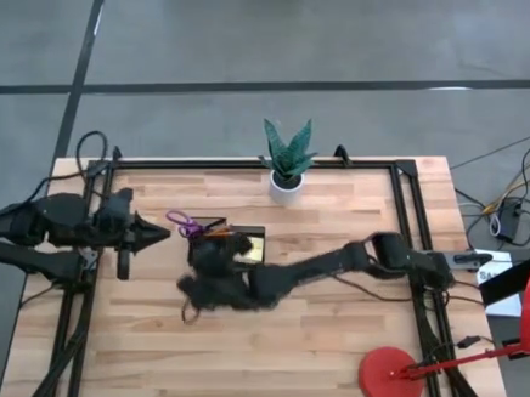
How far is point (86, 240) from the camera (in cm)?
69.8
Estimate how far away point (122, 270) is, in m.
0.668
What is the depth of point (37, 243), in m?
0.670
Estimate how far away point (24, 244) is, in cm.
67.9
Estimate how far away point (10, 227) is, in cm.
66.5
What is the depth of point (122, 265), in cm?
66.1
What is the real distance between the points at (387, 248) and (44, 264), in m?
0.746
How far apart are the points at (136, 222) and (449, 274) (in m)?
0.705
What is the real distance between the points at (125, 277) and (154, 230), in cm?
10.9
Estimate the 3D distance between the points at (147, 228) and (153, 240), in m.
0.026
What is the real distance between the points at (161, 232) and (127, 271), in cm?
10.7
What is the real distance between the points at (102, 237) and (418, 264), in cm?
61.5
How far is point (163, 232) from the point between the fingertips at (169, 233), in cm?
1.5
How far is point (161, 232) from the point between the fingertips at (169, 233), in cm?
1.9
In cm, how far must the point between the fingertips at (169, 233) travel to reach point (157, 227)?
2.7
